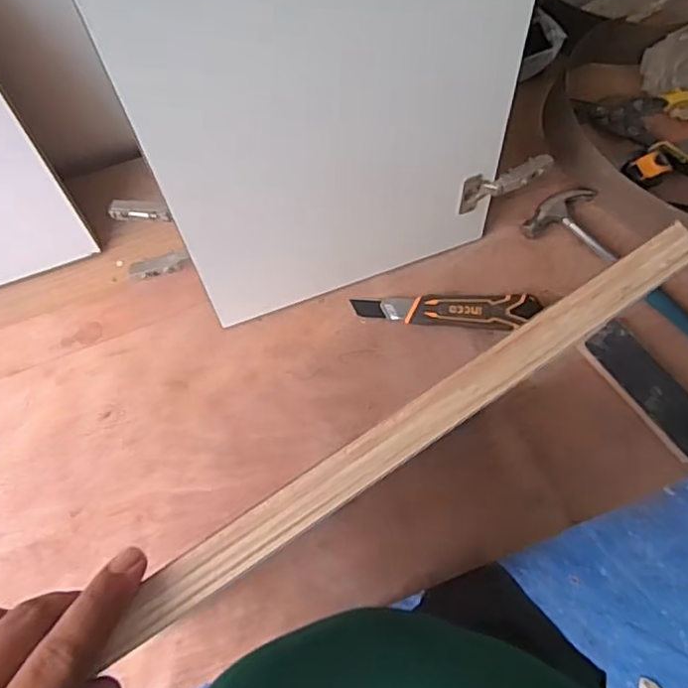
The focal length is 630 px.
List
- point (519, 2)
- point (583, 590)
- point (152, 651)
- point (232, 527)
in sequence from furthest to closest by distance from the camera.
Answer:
point (583, 590) > point (152, 651) > point (519, 2) > point (232, 527)

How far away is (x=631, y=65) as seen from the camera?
848mm

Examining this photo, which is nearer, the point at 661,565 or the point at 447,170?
the point at 447,170

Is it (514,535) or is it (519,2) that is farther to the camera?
(514,535)

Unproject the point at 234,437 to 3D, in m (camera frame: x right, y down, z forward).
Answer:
(-0.127, 0.107, 0.735)

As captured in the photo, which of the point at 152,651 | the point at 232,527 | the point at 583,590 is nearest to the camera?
the point at 232,527

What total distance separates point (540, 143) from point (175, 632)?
0.73m

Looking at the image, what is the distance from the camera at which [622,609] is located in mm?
1292

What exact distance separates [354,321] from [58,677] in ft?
1.89

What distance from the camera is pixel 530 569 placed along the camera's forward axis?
4.252 feet

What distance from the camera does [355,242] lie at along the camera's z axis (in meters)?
0.78

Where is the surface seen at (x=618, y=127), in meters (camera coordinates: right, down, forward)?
(0.359, -0.284, 0.826)

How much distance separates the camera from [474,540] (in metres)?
0.73

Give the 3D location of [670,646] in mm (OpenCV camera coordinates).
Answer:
(632, 585, 1283)

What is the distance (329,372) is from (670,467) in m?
0.41

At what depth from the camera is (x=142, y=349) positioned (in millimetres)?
753

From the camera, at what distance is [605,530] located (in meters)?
1.32

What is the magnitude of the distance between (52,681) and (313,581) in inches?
19.76

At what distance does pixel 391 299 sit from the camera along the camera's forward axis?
0.77 m

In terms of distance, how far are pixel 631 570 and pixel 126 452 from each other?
3.482 ft

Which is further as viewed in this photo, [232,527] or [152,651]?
[152,651]

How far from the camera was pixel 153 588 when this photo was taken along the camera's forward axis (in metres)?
0.26

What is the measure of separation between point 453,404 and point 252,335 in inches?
19.42
